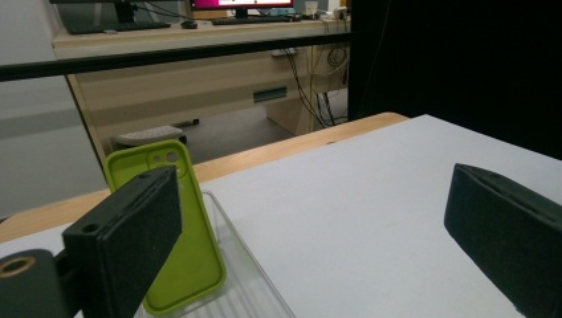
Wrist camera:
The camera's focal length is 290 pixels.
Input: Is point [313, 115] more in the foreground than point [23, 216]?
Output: No
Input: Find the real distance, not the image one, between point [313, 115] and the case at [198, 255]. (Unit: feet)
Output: 5.5 ft
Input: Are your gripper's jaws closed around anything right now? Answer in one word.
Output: No
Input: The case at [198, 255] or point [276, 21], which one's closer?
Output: The case at [198, 255]
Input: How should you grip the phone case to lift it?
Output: Close your jaws gently on its opposite side edges so that you don't bend or squash it.
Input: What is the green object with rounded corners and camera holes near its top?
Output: It is a phone case.
